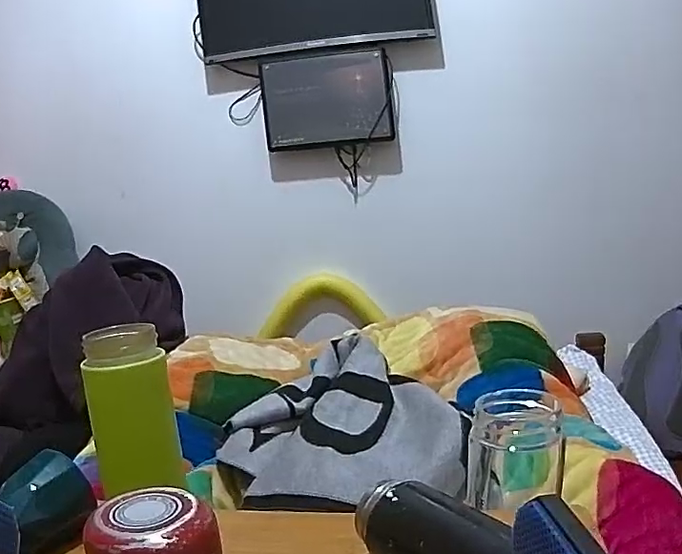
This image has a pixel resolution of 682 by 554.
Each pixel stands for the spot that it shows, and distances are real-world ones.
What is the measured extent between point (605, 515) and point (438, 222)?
139.1 centimetres

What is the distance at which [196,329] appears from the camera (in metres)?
2.030

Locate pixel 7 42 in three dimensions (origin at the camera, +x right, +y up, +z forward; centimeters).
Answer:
(-124.6, 95.2, 189.5)

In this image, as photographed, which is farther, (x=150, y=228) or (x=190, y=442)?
(x=150, y=228)

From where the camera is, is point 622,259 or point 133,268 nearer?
point 133,268

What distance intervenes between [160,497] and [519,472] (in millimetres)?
228

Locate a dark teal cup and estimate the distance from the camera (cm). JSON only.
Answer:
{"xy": [46, 500], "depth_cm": 40.1}

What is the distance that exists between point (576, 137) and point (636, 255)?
435 millimetres

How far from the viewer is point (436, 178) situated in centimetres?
185.6

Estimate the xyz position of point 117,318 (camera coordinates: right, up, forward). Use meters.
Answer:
(-0.435, -0.078, 1.097)

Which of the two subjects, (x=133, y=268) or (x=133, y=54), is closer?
(x=133, y=268)

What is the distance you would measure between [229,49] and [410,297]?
3.267 ft

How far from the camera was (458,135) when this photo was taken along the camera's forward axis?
1821 mm

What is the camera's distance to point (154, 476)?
378 millimetres

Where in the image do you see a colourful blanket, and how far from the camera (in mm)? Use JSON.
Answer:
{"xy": [475, 360], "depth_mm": 1010}

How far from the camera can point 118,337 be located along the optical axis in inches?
14.70

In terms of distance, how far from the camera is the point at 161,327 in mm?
1186

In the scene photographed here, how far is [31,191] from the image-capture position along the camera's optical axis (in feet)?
6.519

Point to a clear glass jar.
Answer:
(513,448)

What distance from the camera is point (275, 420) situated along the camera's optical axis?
74.7 cm
